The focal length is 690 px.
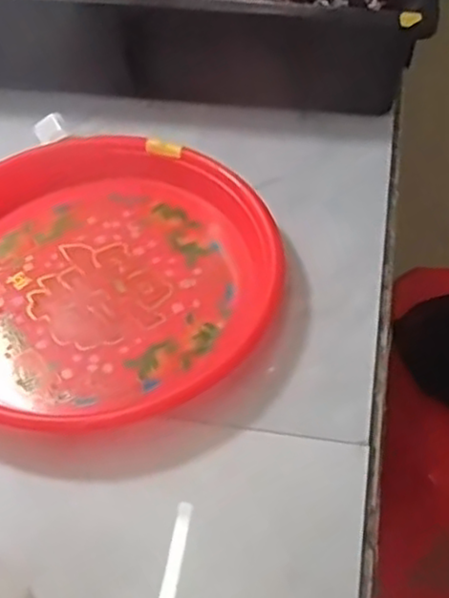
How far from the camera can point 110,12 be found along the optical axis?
0.531 m

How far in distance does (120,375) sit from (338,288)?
15.6 centimetres

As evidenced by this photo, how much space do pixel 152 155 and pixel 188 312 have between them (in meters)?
0.135

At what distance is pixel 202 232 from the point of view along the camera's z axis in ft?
1.601

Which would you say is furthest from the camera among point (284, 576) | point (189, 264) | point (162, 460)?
point (189, 264)

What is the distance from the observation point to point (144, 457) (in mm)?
388

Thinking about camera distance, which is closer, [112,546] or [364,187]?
[112,546]

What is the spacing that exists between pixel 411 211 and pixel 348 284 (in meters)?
1.543

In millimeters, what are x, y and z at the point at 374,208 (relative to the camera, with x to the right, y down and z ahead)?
(111, -66, 506)

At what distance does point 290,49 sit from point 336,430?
0.280 m

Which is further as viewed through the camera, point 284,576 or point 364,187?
point 364,187

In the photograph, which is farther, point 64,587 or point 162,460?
point 162,460

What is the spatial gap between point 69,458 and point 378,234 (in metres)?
0.261

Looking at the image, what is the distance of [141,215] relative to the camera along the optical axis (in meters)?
0.502

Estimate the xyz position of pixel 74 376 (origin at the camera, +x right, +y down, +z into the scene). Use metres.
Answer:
(-0.091, 0.048, 0.421)

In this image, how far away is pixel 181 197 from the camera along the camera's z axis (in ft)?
1.663

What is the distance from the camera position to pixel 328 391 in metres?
0.409

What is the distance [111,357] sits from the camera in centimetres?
43.0

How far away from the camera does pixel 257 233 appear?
471 mm

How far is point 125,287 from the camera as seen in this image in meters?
0.465

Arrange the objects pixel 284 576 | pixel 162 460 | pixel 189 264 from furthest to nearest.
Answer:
pixel 189 264, pixel 162 460, pixel 284 576

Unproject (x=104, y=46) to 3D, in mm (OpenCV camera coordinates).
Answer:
(-93, -197, 562)

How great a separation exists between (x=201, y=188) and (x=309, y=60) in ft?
0.399
